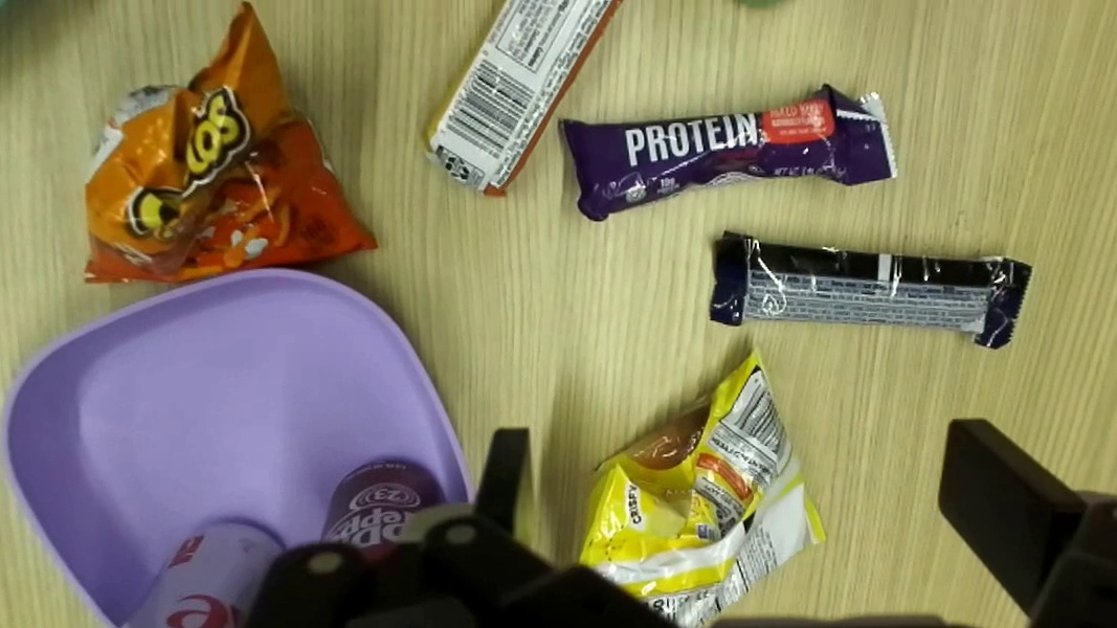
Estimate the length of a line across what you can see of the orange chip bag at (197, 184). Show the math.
Real size ~ 9.7 cm
Edges: (90, 241), (310, 125)
Size in the image = sqrt((310 - 90)**2 + (241 - 125)**2) = 249 px
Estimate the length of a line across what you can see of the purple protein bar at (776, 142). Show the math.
Real size ~ 14.4 cm
Edges: (575, 172), (887, 127)
Size in the image = sqrt((887 - 575)**2 + (172 - 127)**2) = 315 px
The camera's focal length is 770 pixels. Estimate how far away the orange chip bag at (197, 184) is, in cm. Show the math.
Depth = focal length * real size / size in the image = 770 * 9.7 / 249 = 30.0 cm
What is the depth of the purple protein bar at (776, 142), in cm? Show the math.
Depth = focal length * real size / size in the image = 770 * 14.4 / 315 = 35.2 cm
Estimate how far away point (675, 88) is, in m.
0.35
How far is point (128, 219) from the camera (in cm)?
28.4
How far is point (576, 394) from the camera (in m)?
0.39
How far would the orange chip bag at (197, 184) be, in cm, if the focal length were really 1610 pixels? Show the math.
Depth = focal length * real size / size in the image = 1610 * 9.7 / 249 = 62.7 cm
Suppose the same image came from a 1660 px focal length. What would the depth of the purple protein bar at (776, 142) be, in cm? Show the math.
Depth = focal length * real size / size in the image = 1660 * 14.4 / 315 = 75.9 cm
